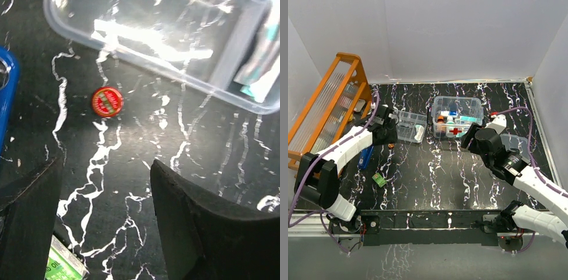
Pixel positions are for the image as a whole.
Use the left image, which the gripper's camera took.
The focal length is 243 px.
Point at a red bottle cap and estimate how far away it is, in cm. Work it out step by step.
Pixel: (107, 101)
Edge pixels: (96, 90), (118, 113)
Apparent span = √((118 - 96)² + (113 - 90)²) = 32 px
Real span ≈ 2.7 cm
Distance from the camera = focal length × real span / apparent span = 243 × 2.7 / 32 = 20.5 cm
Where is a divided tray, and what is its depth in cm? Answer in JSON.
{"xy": [162, 40], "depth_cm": 19.9}
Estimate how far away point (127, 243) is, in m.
0.263
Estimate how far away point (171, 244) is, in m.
0.096
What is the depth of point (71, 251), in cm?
26.2
